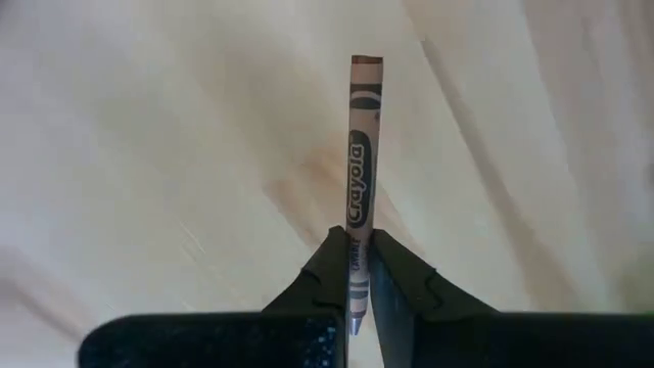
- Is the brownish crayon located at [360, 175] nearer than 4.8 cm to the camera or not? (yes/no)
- no
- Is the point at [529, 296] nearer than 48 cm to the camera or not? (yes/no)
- yes
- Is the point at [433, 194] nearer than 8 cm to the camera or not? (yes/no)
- no
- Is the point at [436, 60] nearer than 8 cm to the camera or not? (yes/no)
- no
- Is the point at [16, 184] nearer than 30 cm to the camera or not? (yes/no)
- yes
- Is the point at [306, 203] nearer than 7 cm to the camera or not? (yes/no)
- no
